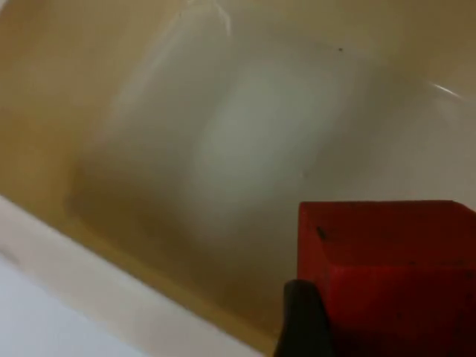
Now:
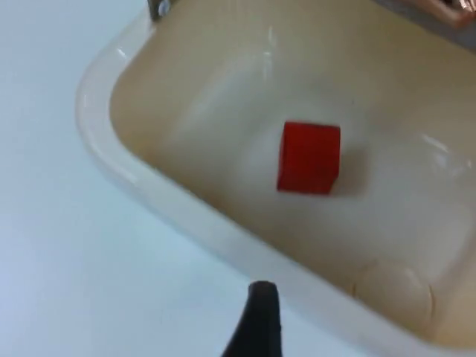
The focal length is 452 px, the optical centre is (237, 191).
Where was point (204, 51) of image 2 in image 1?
[123, 14]
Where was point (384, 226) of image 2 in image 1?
hidden
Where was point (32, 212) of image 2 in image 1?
out of view
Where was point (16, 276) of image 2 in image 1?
out of view
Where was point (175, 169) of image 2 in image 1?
[112, 178]
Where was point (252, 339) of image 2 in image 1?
on the gripper
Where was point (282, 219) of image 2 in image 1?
[258, 228]
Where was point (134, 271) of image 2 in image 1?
[71, 322]
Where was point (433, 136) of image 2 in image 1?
[450, 91]
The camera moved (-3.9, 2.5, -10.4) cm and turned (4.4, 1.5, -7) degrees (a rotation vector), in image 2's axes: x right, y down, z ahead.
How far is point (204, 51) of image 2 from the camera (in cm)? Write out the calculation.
In image 1: (123, 14)
Lens distortion: small
Corrected for the turn = (123, 14) rotated by (-4.4, -1.5, 7) degrees = (134, 39)
Shift in x = 134 − 204 = -70 px
Pixels from centre = 134 − 237 = -103 px
Depth = (focal length × move right − pixels from centre × move ahead) / shift = (452 × (-3.9) − (-103) × (-10.4)) / (-70) = (-1762.8 − 1071.2) / (-70) = -2834 / (-70) = 40.5 cm
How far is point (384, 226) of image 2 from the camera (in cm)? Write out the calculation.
In image 1: hidden, so can't triangulate
Depth ≈ 41.1 cm
